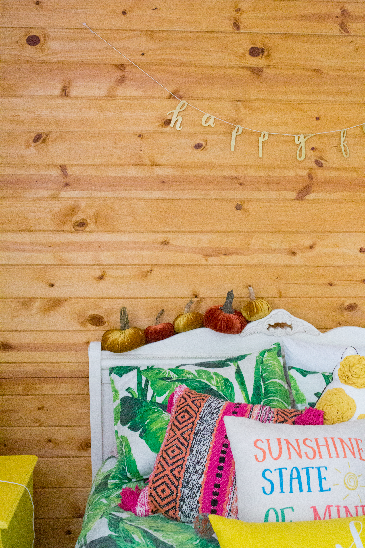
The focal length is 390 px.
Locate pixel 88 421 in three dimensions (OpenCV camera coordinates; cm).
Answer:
(-39, 61, 159)

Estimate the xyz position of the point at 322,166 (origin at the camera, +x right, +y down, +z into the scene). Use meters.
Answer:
(0.57, -0.44, 1.58)

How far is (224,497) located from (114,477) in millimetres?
415

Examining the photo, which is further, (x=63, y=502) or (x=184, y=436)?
(x=63, y=502)

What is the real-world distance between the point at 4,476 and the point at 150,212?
3.52 feet

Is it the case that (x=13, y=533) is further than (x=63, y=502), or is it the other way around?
(x=63, y=502)

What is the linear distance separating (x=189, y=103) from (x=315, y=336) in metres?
1.05

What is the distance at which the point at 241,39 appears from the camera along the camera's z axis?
1515 mm

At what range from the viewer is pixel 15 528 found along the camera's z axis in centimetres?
122

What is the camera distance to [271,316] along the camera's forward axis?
1.54m

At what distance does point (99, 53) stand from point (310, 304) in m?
1.31

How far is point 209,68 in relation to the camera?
1519 millimetres

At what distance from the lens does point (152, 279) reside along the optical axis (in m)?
1.57

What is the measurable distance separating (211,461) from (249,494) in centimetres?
15

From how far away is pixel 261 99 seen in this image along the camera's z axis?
5.07 feet

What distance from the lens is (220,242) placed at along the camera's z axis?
158cm

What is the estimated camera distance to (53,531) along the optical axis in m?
1.62

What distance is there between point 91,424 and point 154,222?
833 millimetres

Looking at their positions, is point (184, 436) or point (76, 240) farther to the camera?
point (76, 240)

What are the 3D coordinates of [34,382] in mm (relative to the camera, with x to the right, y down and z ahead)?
(-601, 440, 1573)

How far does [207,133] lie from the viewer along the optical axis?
5.05ft
